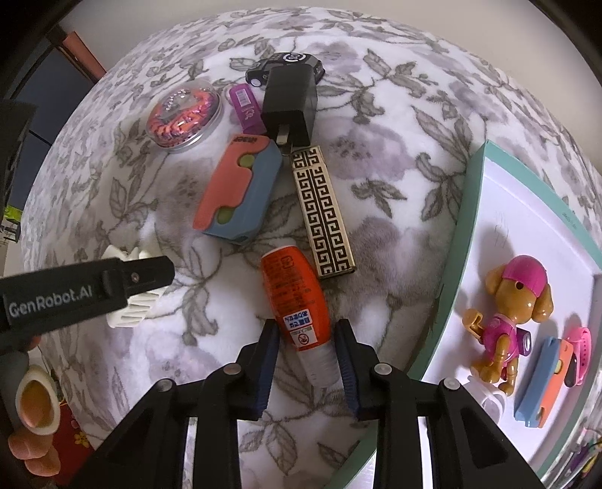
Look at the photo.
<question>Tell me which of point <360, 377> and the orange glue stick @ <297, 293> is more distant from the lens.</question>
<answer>the orange glue stick @ <297, 293></answer>
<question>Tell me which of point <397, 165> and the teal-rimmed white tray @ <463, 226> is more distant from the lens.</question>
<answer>point <397, 165></answer>
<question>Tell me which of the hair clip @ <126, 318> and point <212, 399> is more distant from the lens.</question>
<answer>the hair clip @ <126, 318></answer>
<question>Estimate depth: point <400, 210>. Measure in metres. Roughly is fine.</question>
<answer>roughly 0.13 metres</answer>
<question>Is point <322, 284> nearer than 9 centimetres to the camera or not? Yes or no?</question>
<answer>no</answer>
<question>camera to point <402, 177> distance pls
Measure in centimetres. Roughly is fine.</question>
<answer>roughly 14 centimetres</answer>
